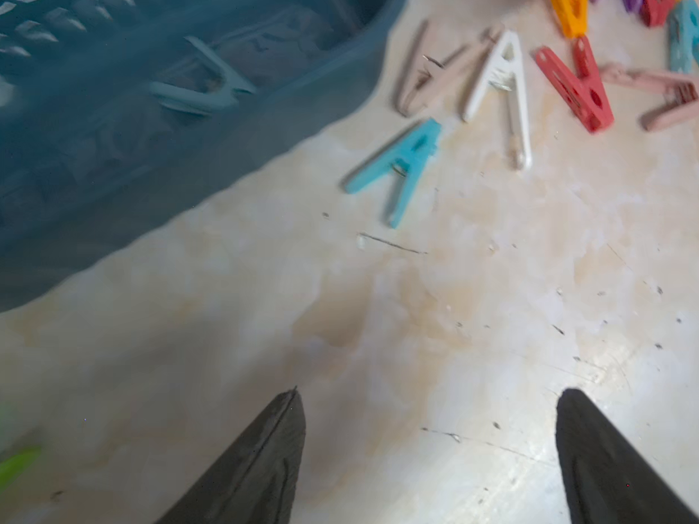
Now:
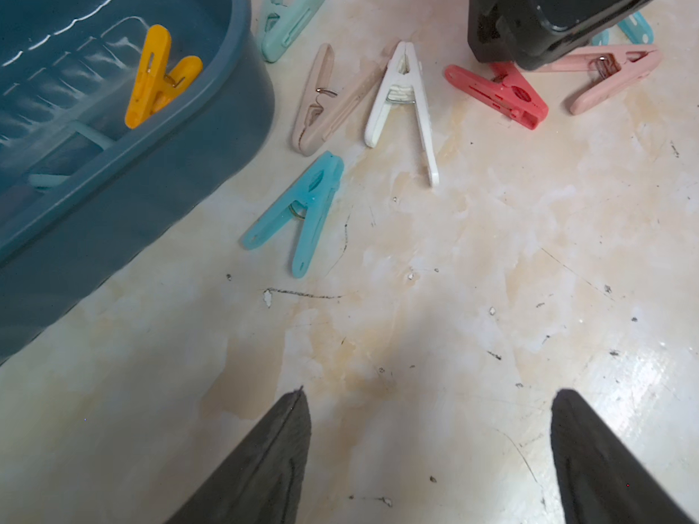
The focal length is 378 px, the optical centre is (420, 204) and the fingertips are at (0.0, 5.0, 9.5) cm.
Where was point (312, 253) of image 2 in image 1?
[404, 209]
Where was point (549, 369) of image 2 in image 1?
[603, 349]
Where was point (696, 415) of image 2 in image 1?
out of view
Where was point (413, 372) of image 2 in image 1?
[487, 331]
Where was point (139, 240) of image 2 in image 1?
[246, 167]
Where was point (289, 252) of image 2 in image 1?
[385, 204]
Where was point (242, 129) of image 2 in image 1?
[366, 81]
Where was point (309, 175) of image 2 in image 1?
[412, 136]
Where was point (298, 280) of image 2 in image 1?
[390, 231]
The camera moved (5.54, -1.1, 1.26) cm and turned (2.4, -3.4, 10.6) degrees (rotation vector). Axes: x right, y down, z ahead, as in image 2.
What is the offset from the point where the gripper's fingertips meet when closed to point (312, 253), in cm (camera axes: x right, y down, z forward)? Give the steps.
Same point in image 1: (404, 209)
Lens distortion: small
Without the rotation = (404, 209) rotated by (-2.4, 3.4, -10.6) degrees = (429, 226)
Parallax in x = 429 − 312 = 117 px
Pixels from centre = 429 − 420 = 9 px
Depth = (focal length × move right − pixels from centre × move ahead) ÷ parallax = (378 × 5.54 − 9 × 1.26) ÷ 117 = (2094.12 − 11.34) ÷ 117 = 2082.78 ÷ 117 = 17.8 cm
Right of the camera = (x − centre x) × depth ÷ focal length = (312 − 420) × 17.8 ÷ 378 = -5.1 cm
Down from the camera = (y − centre y) × depth ÷ focal length = (253 − 204) × 17.8 ÷ 378 = 2.3 cm
Offset = (right, down, depth) − fingertips = (-5.1, 2.3, 17.8) − (0.0, 5.0, 9.5) = (-5.1, -2.7, 8.3) cm
Would closing now pinch that exact spot? no
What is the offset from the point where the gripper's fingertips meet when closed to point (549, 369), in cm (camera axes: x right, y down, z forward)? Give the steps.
Same point in image 1: (603, 349)
Lens distortion: small
Without the rotation = (603, 349) rotated by (-2.4, 3.4, -10.6) degrees = (661, 332)
Parallax in x = 661 − 549 = 112 px
Pixels from centre = 661 − 420 = 241 px
Depth = (focal length × move right − pixels from centre × move ahead) ÷ parallax = (378 × 5.54 − 241 × 1.26) ÷ 112 = (2094.12 − 303.66) ÷ 112 = 1790.46 ÷ 112 = 16.0 cm
Right of the camera ≈ 5.4 cm
Down from the camera ≈ 6.5 cm
Offset = (right, down, depth) − fingertips = (5.4, 6.5, 16.0) − (0.0, 5.0, 9.5) = (5.4, 1.5, 6.5) cm
Would closing now pinch that exact spot? no
